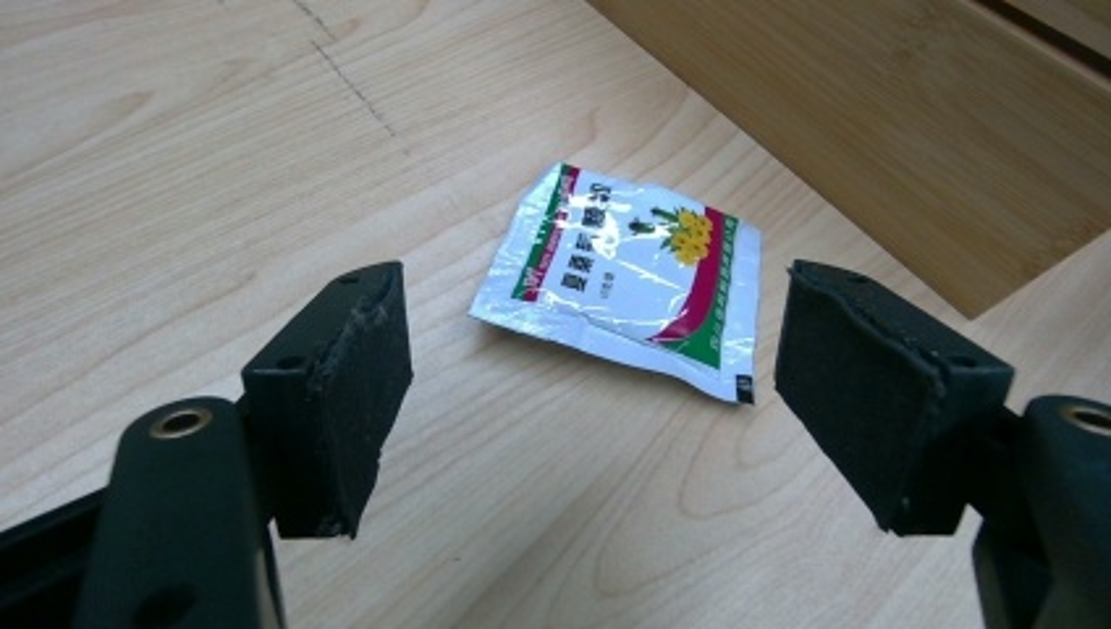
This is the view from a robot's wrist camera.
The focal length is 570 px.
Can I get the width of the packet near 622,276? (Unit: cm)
8.1cm.
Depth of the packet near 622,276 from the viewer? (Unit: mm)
171mm.
